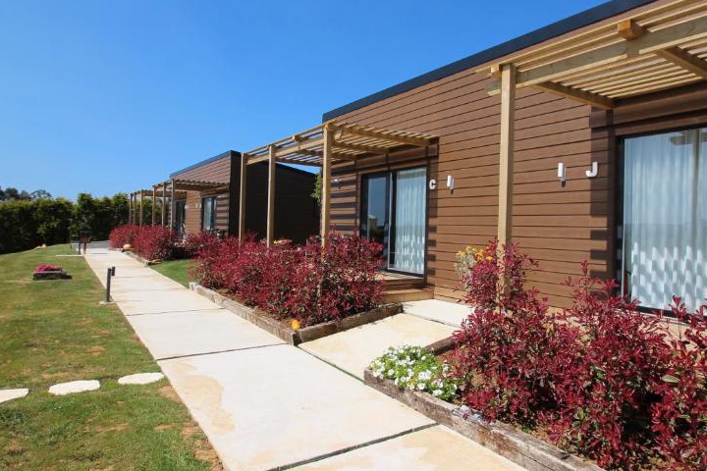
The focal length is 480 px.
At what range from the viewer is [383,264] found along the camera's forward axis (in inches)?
376

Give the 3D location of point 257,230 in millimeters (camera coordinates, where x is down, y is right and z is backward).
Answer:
(-217, -3682, -18742)

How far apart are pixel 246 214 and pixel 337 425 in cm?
1535

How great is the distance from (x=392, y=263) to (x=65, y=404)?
637cm

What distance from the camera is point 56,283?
37.2ft

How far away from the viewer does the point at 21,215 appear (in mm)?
25447

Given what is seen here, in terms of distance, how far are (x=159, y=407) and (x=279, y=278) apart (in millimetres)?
3575

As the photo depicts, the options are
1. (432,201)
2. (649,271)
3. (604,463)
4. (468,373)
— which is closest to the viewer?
(604,463)

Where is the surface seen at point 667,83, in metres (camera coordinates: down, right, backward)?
(-1.59, 3.28, -4.90)

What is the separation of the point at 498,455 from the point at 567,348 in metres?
0.82

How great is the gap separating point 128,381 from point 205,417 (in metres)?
1.24

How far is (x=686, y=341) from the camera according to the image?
2515 millimetres

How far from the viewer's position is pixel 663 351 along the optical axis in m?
2.78

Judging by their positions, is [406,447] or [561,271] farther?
[561,271]

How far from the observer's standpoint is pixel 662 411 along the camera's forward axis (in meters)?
2.56

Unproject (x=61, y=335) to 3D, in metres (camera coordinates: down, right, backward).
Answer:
(1.26, -3.69, -6.23)

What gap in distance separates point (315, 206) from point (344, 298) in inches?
494

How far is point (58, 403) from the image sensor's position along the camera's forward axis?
3.86 m

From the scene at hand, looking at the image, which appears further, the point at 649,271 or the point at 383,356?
the point at 649,271

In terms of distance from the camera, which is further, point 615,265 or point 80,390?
point 615,265

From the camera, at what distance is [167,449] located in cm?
310

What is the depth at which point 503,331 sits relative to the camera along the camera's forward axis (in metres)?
3.63

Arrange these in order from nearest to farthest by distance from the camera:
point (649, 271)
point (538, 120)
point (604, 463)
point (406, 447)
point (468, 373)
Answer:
point (604, 463)
point (406, 447)
point (468, 373)
point (649, 271)
point (538, 120)
